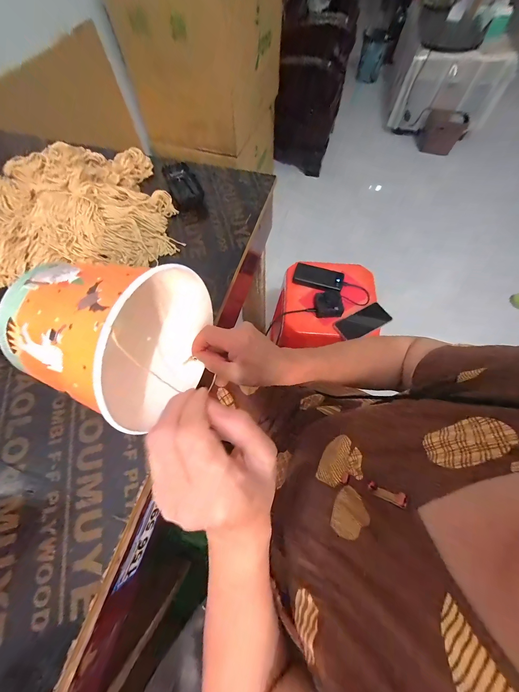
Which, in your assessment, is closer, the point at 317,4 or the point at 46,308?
the point at 46,308

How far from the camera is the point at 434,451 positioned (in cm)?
21.4

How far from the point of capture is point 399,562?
175mm

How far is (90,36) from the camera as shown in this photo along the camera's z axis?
748 millimetres

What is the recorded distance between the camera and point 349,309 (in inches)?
30.44

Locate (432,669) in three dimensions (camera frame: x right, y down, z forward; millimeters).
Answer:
(90, 168, 130)

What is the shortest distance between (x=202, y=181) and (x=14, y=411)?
46.8 cm

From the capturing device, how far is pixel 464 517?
0.159 metres

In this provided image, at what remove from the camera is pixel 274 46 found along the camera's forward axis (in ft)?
3.226

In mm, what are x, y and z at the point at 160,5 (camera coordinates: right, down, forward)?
(-288, -992, 729)

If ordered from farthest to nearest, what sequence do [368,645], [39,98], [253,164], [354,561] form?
[253,164] → [39,98] → [354,561] → [368,645]

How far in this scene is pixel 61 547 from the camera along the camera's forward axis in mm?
246

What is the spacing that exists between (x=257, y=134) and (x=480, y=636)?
1754mm

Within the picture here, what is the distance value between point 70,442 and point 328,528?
294 millimetres

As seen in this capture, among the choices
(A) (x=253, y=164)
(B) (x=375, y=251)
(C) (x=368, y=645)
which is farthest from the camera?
(B) (x=375, y=251)

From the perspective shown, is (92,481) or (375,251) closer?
(92,481)

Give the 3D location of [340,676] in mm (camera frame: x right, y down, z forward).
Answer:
(51, 207, 157)

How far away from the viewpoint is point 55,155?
16.76 inches

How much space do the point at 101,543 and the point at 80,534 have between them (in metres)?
0.023

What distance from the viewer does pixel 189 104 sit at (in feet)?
3.170

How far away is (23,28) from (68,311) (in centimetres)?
173.5

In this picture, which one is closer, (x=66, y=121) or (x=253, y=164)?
(x=66, y=121)

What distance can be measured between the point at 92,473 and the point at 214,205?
0.452 metres
